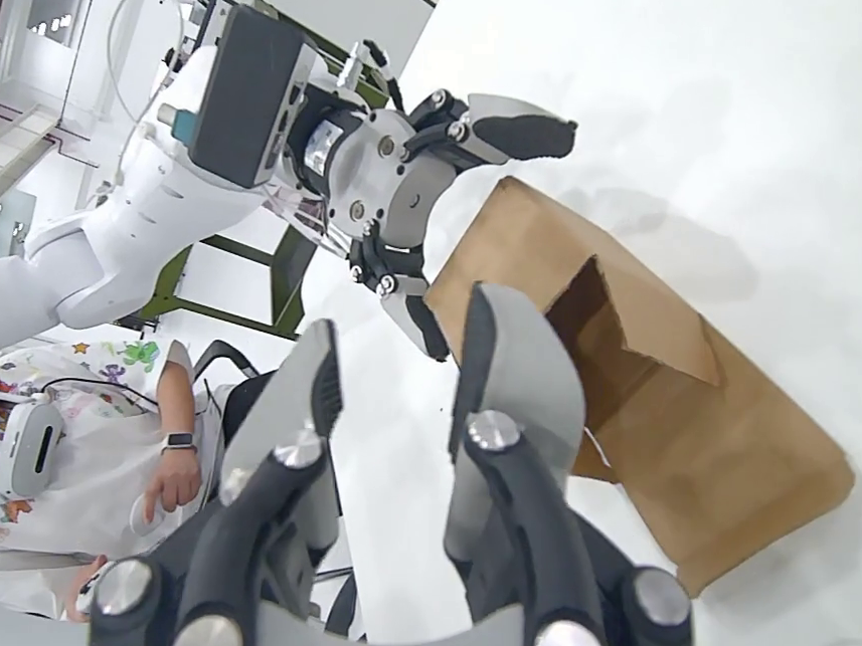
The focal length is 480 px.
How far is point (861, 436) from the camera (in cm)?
16.1
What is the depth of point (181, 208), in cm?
38.2
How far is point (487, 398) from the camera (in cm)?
8.8
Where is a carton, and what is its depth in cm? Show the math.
Location: (716, 455)
Endpoints: (471, 225), (780, 535)
Apparent size = √((780 − 471)² + (535 − 225)²) = 438 px
Actual size ≈ 18.5 cm
Depth = focal length × actual size ÷ apparent size = 480 × 18.5 ÷ 438 = 20.3 cm
